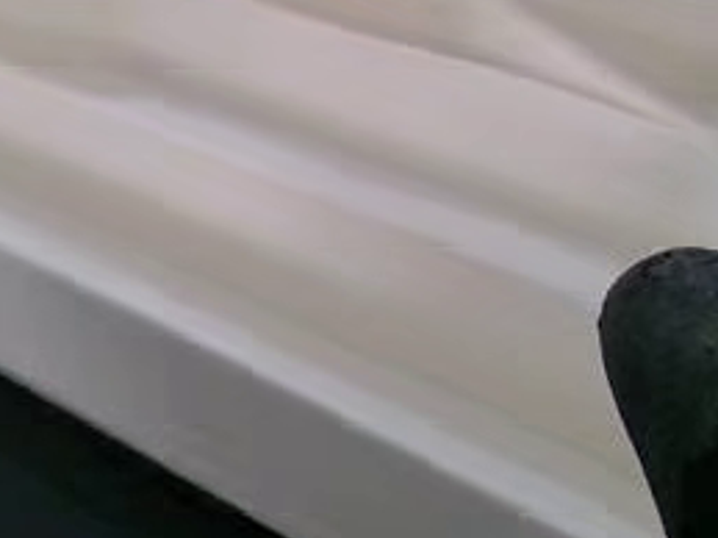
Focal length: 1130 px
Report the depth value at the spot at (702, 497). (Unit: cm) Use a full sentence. The distance between the lens and the spot at (702, 497) is 8.9 centimeters.
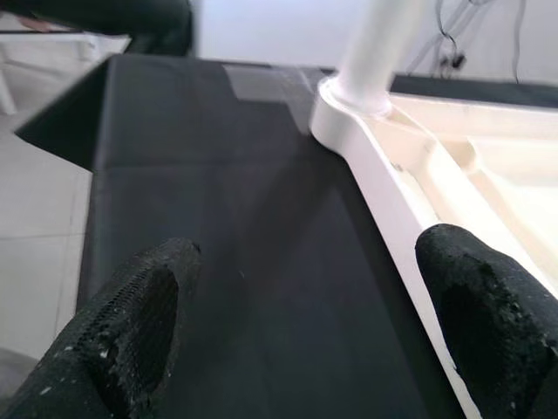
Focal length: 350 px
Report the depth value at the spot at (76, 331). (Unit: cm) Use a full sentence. The distance between the lens and the spot at (76, 331) is 6.1 centimeters.
